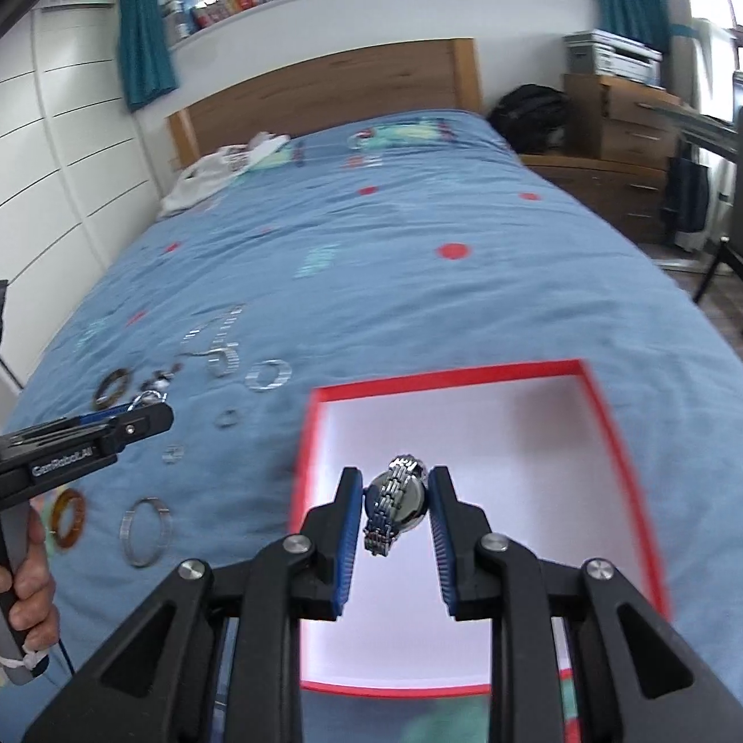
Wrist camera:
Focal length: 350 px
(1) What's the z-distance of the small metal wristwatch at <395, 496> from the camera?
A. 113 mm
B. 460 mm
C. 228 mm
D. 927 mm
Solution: A
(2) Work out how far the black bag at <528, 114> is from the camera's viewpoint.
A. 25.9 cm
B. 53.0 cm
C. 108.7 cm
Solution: C
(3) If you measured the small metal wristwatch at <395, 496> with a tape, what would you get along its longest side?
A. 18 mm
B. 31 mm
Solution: B
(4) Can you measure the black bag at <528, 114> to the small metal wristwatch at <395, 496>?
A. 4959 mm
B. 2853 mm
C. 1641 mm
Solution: C
